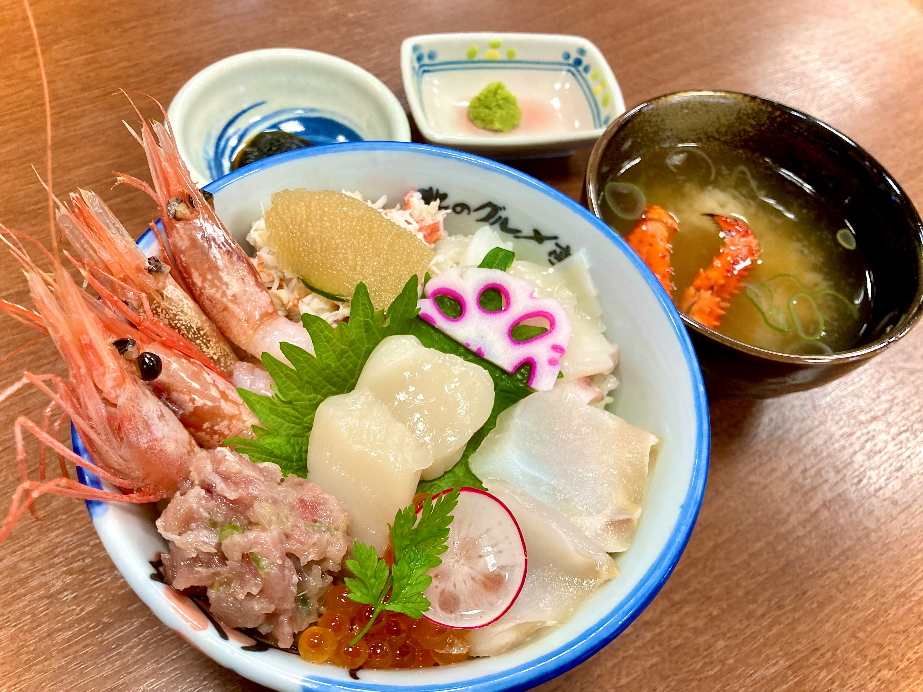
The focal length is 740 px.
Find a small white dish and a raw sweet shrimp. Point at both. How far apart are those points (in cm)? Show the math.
Small white dish: at (280, 105), depth ≈ 31.4 cm
Raw sweet shrimp: at (211, 253), depth ≈ 20.7 cm
Offset across the image ≈ 7.6 cm
Depth offset = 31.4 - 20.7 = 10.7 cm
Straight-line distance = √(offset across the image² + depth offset²) = √(7.6² + 10.7²) = 13.1 cm
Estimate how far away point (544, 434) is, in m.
0.20
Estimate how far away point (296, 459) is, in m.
0.19
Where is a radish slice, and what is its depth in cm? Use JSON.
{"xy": [477, 564], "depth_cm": 17.2}
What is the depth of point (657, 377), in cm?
20.4
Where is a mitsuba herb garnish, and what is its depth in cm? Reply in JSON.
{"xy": [408, 560], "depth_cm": 16.6}
